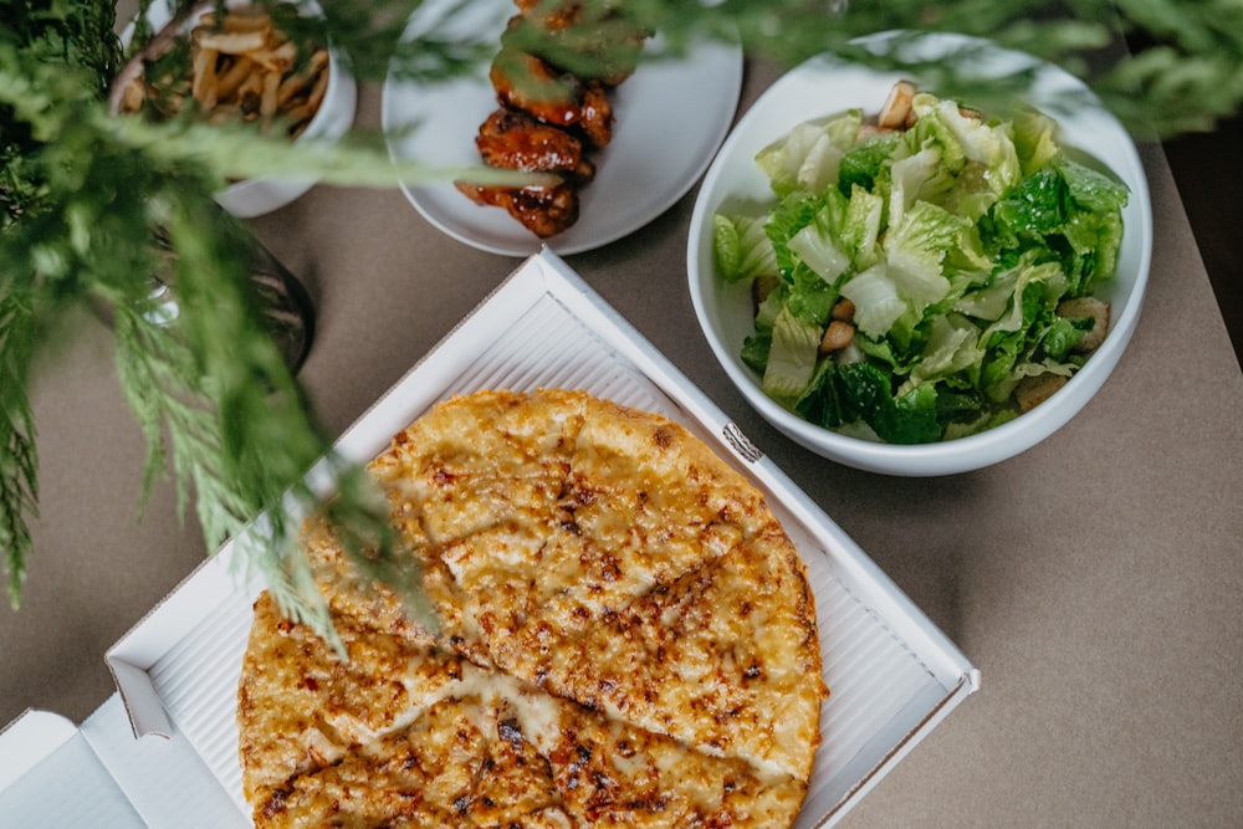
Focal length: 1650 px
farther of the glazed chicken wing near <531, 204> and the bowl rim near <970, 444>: glazed chicken wing
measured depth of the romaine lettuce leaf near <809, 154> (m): 0.948
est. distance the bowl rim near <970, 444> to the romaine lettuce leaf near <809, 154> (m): 0.201
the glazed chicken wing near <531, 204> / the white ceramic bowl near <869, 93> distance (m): 0.211
